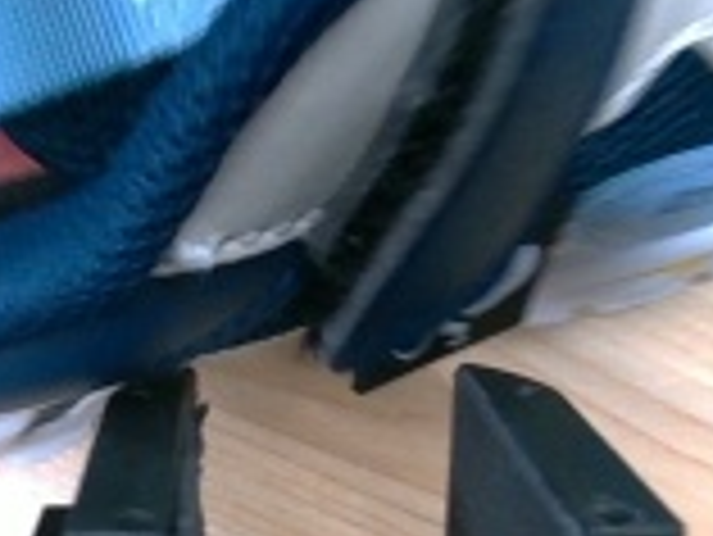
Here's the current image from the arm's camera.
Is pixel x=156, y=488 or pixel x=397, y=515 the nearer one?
pixel x=156, y=488
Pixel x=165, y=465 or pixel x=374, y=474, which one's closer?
pixel x=165, y=465
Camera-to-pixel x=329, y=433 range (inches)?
5.9
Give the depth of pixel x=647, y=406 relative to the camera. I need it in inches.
6.1
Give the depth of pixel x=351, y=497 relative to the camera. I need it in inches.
5.9
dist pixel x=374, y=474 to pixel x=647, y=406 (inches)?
1.7
